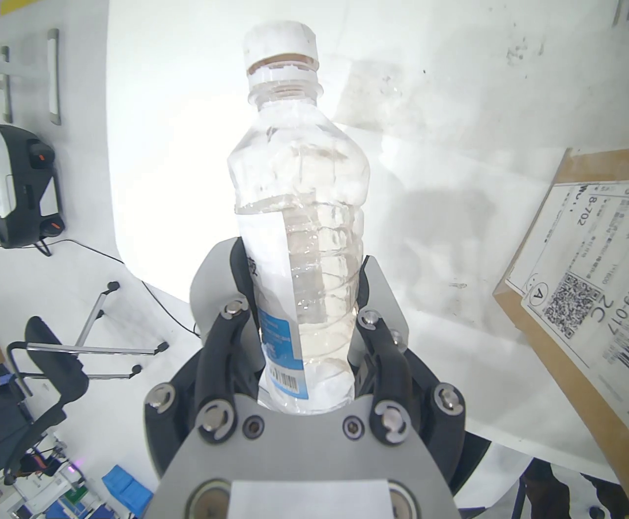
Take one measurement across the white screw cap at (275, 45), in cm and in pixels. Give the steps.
Real size ≈ 3.0 cm
Opposite edges: (242, 46), (316, 45)
Apparent size = √((316 − 242)² + (46 − 45)²) = 74 px
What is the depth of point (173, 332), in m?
1.333
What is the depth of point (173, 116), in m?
0.240
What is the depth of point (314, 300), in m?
0.104
